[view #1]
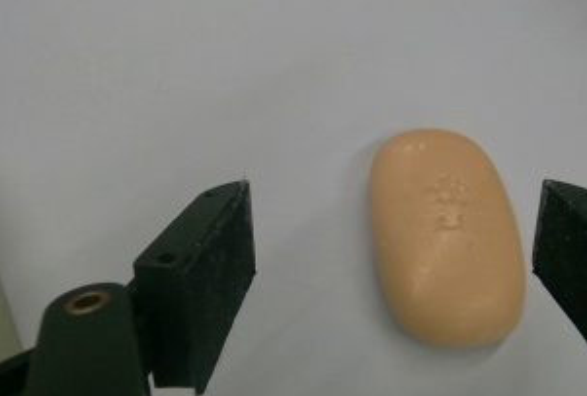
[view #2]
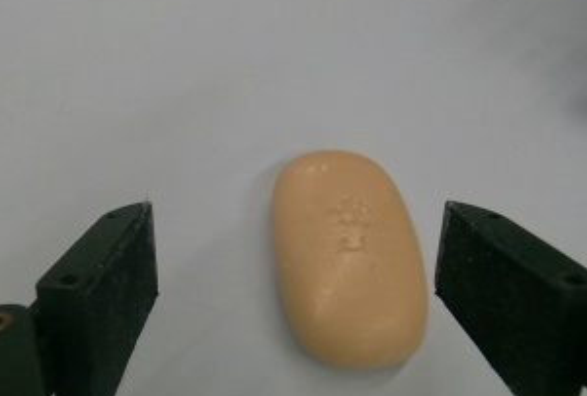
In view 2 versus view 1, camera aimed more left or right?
right

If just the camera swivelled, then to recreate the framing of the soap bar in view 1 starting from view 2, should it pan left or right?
left

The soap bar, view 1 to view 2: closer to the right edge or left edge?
left edge

